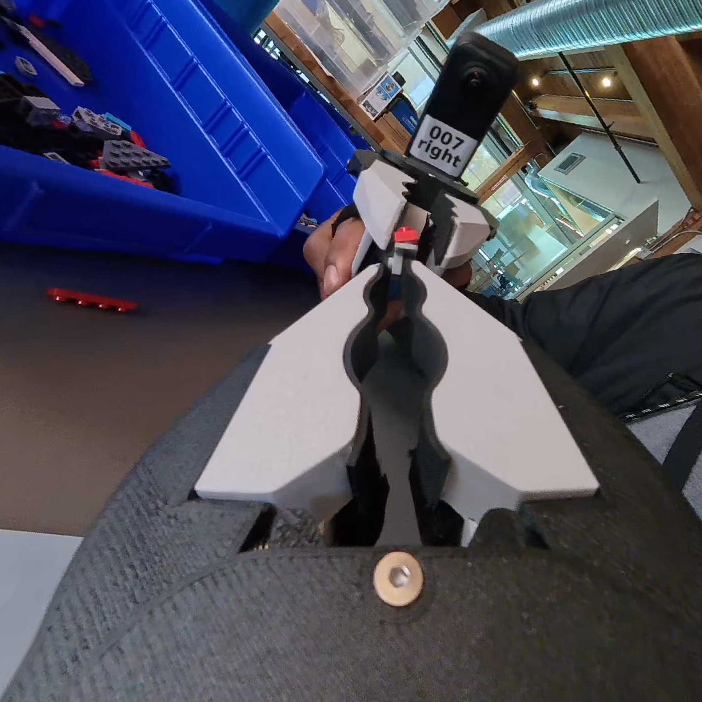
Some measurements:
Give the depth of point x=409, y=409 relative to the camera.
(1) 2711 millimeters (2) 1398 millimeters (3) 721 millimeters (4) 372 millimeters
(4)
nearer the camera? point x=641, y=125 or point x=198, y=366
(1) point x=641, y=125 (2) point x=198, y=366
(2)
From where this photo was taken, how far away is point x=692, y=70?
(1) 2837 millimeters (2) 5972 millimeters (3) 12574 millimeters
(1)
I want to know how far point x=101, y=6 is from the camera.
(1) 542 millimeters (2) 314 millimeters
(2)
